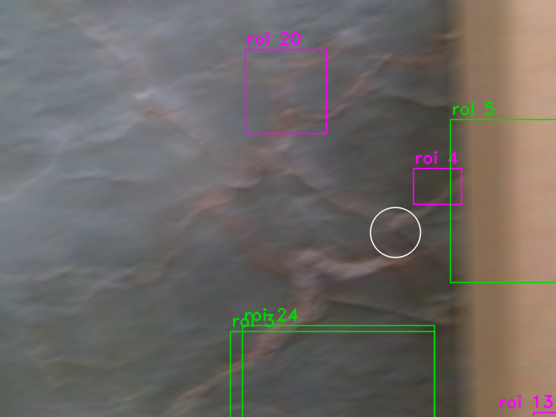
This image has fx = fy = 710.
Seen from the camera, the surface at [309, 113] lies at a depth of 89 mm.
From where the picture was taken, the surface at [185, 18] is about 88 mm away.
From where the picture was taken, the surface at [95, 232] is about 93 mm away.
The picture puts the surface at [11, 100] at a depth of 91 mm.
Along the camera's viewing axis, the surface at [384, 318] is 93 mm out.
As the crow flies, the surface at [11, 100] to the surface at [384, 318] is 54 mm.
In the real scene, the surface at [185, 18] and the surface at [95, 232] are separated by 29 mm, point to point.
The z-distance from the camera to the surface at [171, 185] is 92 mm.
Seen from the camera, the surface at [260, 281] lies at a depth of 93 mm.
